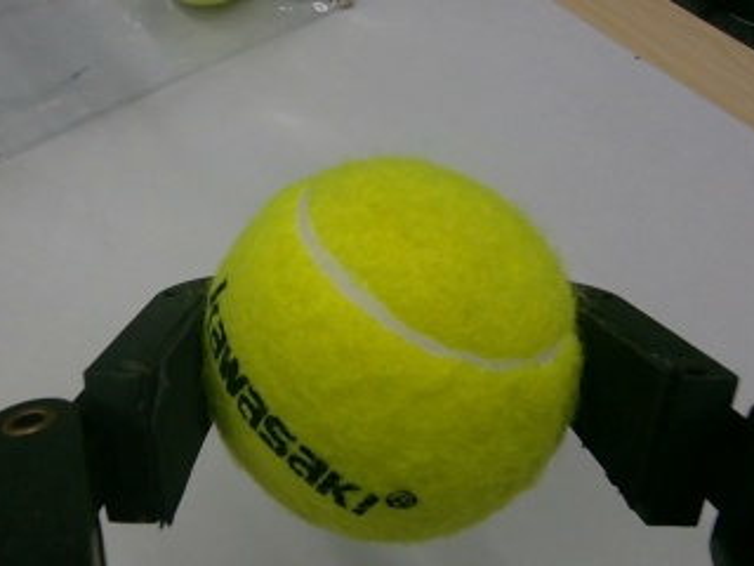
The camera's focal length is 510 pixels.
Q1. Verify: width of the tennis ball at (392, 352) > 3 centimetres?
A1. Yes

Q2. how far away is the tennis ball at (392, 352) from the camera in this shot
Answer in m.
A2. 0.067

